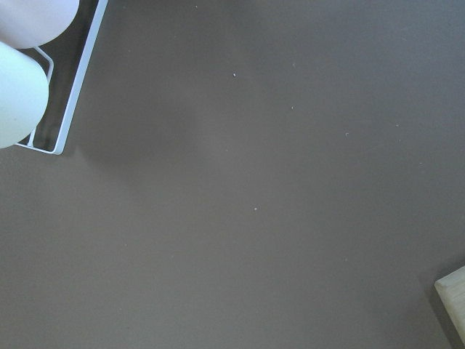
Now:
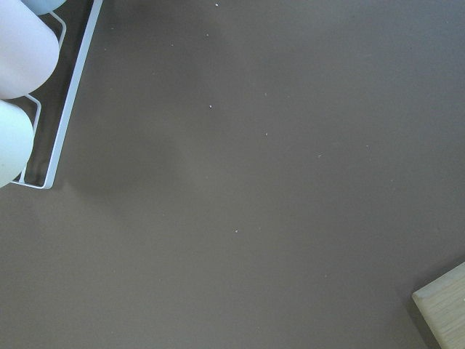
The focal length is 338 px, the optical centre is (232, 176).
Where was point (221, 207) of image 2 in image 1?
[241, 183]
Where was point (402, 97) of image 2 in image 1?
[437, 76]
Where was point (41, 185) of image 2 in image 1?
[51, 149]
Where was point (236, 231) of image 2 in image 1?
[255, 208]
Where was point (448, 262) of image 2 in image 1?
out of view
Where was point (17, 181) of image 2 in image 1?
[25, 144]
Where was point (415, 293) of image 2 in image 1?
[438, 281]
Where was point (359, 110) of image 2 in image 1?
[391, 87]
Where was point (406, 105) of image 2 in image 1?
[440, 84]
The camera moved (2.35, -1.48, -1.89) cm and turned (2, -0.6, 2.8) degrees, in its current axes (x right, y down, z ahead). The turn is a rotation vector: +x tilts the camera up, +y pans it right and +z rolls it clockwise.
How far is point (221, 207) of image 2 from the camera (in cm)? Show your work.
In image 1: (241, 183)
Lens distortion: small
With the camera's turn undone = (241, 183) rotated by (-2, 0.6, -2.8) degrees = (245, 194)
Parallax in x = 245 - 221 = 24 px
Pixels from centre = 245 - 232 = 13 px
Depth = (focal length * move right - pixels from centre * move ahead) / parallax = (338 * 2.35 - 13 * (-1.89)) / 24 = (794.3 - (-24.57)) / 24 = 818.87 / 24 = 34.1 cm
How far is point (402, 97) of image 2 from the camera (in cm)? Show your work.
In image 1: (437, 76)
Lens distortion: small
With the camera's turn undone = (437, 76) rotated by (-2, 0.6, -2.8) degrees = (435, 78)
Parallax in x = 435 - 402 = 33 px
Pixels from centre = 435 - 232 = 203 px
Depth = (focal length * move right - pixels from centre * move ahead) / parallax = (338 * 2.35 - 203 * (-1.89)) / 33 = (794.3 - (-383.67)) / 33 = 1177.97 / 33 = 35.7 cm
